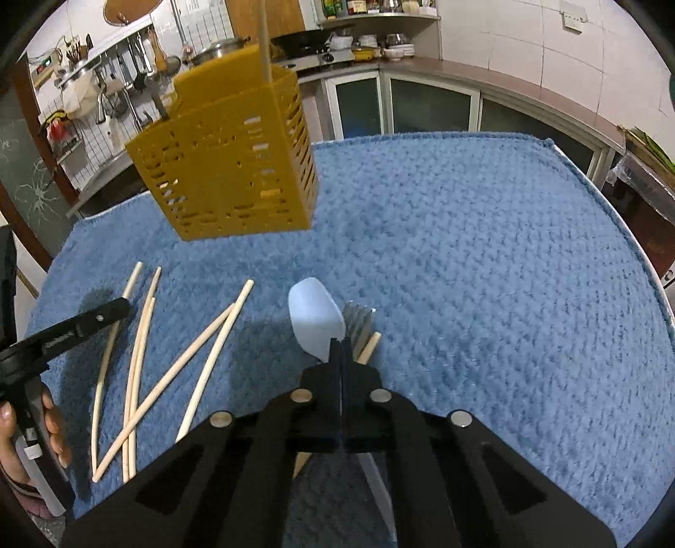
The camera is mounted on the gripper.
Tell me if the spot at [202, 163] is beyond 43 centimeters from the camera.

No

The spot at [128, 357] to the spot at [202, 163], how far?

About 18.2 centimeters

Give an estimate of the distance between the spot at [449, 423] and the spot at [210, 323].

About 17.6 centimeters

